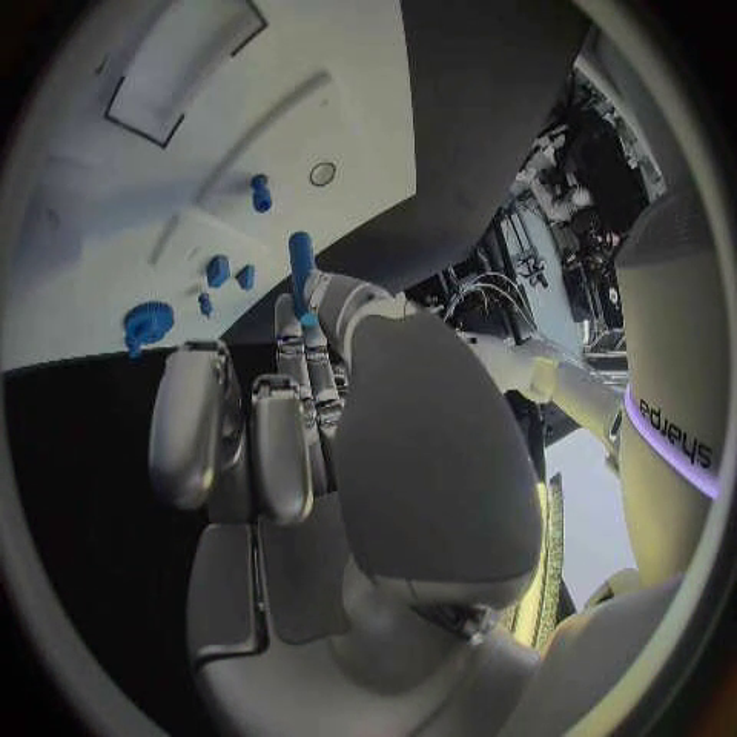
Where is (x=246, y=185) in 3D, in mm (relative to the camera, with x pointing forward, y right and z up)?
(110, -82, 104)

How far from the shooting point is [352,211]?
0.201 m

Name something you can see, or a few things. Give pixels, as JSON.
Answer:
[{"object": "blue peg", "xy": [300, 254]}]

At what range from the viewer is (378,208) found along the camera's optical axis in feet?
0.705

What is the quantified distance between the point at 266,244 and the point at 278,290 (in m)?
0.111

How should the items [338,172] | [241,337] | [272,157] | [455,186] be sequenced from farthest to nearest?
[241,337] → [455,186] → [338,172] → [272,157]

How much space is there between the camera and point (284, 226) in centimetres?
17.2

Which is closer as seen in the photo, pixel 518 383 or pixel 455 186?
pixel 455 186

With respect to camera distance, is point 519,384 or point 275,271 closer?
point 275,271

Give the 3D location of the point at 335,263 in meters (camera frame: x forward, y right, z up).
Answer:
(0.296, -0.041, 0.127)

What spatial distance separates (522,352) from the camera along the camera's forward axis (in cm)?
38.1

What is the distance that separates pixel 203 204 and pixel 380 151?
145mm

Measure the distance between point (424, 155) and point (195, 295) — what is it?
270mm

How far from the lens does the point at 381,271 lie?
40.4 cm

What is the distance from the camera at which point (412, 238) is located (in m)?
0.323

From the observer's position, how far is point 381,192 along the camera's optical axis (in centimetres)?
19.1

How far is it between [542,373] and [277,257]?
53.4 cm

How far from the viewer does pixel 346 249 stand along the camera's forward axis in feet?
0.897
